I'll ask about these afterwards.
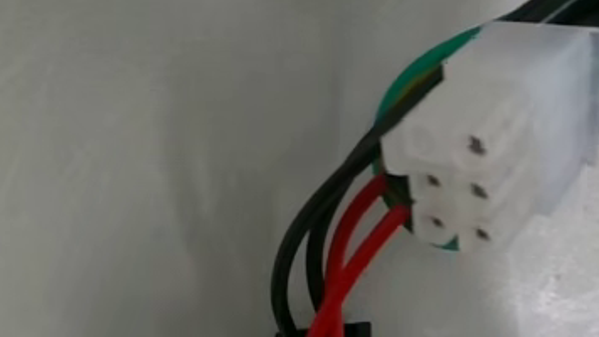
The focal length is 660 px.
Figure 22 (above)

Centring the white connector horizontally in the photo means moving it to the left.
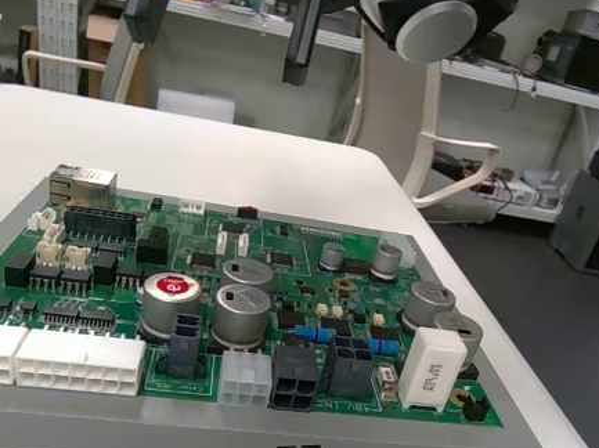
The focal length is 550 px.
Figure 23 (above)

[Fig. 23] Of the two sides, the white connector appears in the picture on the left.
